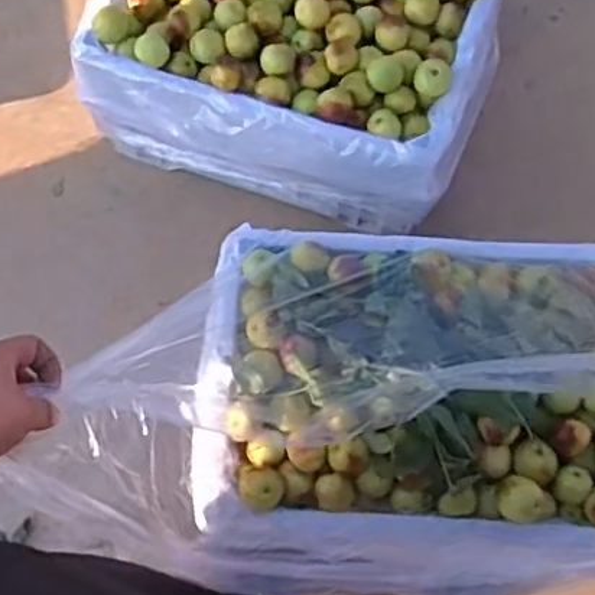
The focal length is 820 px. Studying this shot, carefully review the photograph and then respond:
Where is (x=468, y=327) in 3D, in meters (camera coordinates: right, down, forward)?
(0.152, 0.026, 0.737)

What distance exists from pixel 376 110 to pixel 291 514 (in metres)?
0.408

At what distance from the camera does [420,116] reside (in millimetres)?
854

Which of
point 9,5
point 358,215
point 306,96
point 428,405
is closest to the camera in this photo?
point 428,405

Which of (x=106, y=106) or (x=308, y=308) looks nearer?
(x=308, y=308)

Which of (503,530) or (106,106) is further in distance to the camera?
(106,106)

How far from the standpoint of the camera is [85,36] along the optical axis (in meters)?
0.845

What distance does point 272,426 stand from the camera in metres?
0.737

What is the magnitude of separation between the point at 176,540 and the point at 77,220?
1.606 ft

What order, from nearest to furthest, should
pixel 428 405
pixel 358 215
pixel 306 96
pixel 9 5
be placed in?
pixel 428 405 < pixel 306 96 < pixel 358 215 < pixel 9 5

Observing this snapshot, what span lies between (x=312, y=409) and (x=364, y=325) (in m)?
0.090

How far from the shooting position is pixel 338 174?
879 mm

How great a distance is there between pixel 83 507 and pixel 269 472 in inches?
6.58

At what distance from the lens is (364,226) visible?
3.318 feet

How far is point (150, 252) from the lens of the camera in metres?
1.038

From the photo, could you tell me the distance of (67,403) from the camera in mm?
628

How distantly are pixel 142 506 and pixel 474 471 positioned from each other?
11.53 inches

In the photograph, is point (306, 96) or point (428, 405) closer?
point (428, 405)

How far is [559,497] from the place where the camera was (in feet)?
2.486

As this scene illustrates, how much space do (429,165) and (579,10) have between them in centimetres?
46.6

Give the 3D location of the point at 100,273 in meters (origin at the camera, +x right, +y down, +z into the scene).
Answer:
(-0.246, -0.030, 1.020)

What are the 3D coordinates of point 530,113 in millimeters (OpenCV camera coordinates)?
(359, -284, 1261)

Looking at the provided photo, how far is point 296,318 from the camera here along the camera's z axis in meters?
0.763
